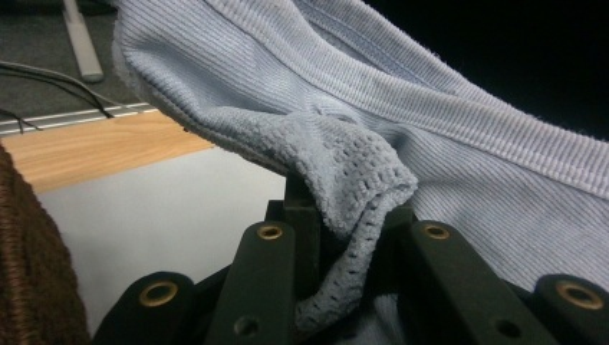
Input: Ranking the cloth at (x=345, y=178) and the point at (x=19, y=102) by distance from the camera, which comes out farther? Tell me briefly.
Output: Probably the point at (x=19, y=102).
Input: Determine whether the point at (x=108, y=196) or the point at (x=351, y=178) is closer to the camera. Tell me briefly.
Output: The nearer one is the point at (x=351, y=178).
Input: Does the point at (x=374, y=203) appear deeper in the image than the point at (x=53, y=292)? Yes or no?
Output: No.
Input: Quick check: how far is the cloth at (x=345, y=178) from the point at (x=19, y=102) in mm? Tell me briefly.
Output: About 1392mm.
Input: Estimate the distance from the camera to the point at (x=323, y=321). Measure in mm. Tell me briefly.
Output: It's about 81mm away.
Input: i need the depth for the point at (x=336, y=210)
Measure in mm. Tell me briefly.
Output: Roughly 83mm.
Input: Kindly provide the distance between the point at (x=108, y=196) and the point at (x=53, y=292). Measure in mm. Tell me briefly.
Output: Looks like 139mm.
